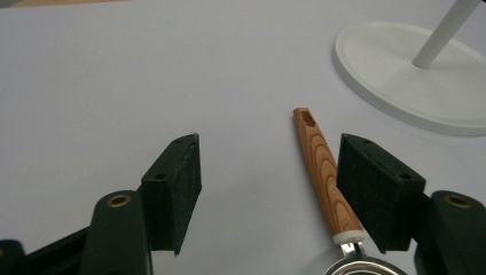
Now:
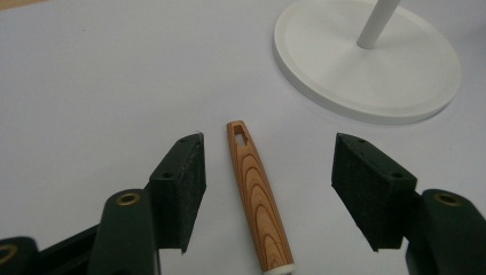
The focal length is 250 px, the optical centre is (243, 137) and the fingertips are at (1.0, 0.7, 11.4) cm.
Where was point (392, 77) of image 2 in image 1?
[448, 94]
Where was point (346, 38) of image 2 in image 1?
[402, 57]
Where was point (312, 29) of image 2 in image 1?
[370, 46]
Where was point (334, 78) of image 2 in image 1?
[392, 88]
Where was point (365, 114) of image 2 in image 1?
[423, 120]
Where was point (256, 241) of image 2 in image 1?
[326, 208]
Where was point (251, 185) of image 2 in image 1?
[321, 158]
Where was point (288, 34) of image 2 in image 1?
[348, 48]
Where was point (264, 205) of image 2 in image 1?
[334, 176]
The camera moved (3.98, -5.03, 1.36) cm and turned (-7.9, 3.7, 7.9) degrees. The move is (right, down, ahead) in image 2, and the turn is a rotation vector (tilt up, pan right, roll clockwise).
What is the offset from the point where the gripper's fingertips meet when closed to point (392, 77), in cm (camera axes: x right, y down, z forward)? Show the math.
In image 1: (448, 94)
Lens distortion: small
Without the rotation = (448, 94) rotated by (7.9, -3.7, -7.9) degrees = (420, 34)
Parallax in y = 34 − 77 = -43 px
Pixels from centre = 34 − 137 = -103 px
Depth = (focal length × move down − pixels from centre × move ahead) ÷ parallax = (250 × (-5.03) − (-103) × 1.36) ÷ (-43) = (-1257.5 − (-140.08)) ÷ (-43) = -1117.42 ÷ (-43) = 26.0 cm
Right of the camera ≈ 15.7 cm
Down from the camera ≈ -6.4 cm
From the fingertips = (right, down, depth) − fingertips = (15.7, -6.4, 26.0) − (1.0, 0.7, 11.4) = (14.7, -7.1, 14.6) cm
Between the fingers? no
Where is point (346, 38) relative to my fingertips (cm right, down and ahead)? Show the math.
In image 1: (402, 57)
Lens distortion: small
Without the rotation = (402, 57) rotated by (7.9, -3.7, -7.9) degrees = (374, 0)
Parallax in y = 0 − 38 = -38 px
Pixels from centre = 0 − 137 = -137 px
Depth = (focal length × move down − pixels from centre × move ahead) ÷ parallax = (250 × (-5.03) − (-137) × 1.36) ÷ (-38) = (-1257.5 − (-186.32)) ÷ (-38) = -1071.18 ÷ (-38) = 28.2 cm
Right of the camera ≈ 11.8 cm
Down from the camera ≈ -11.3 cm
From the fingertips = (right, down, depth) − fingertips = (11.8, -11.3, 28.2) − (1.0, 0.7, 11.4) = (10.8, -12.0, 16.8) cm
Between the fingers? no
